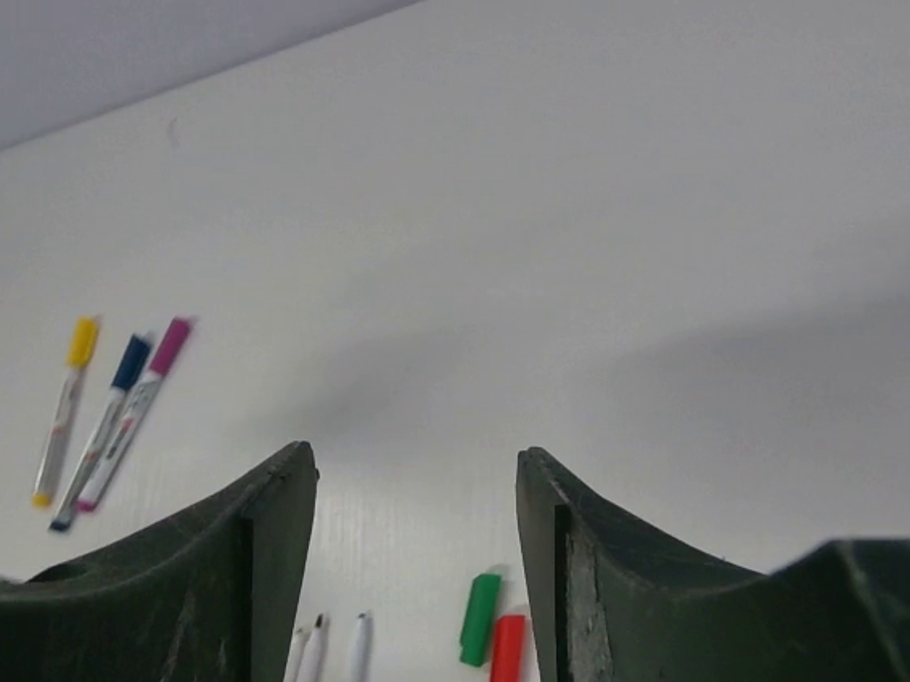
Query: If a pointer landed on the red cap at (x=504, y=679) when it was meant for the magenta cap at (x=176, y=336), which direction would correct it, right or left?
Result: Left
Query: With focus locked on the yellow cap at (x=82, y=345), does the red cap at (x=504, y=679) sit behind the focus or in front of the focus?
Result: In front of the focus
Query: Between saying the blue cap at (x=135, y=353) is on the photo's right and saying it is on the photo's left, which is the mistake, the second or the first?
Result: The first
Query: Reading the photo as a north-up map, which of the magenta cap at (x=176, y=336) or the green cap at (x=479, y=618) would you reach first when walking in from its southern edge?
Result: The green cap
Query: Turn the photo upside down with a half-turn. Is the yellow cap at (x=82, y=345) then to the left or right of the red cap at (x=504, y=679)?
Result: Right
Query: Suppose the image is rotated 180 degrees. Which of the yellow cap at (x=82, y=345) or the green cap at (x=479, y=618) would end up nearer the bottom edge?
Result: The yellow cap
